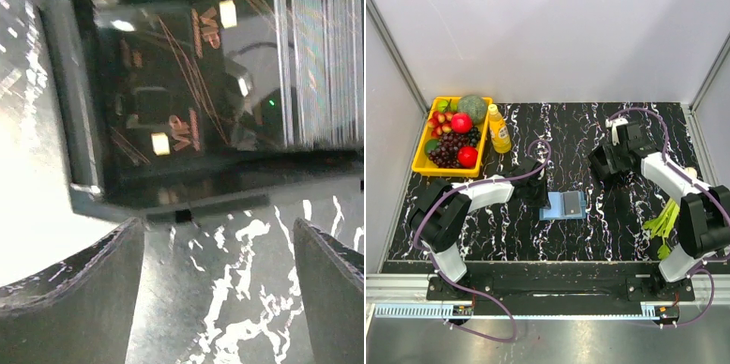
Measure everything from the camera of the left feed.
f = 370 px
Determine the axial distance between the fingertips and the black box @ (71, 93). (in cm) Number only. 6.9
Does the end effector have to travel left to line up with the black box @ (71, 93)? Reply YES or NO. YES.
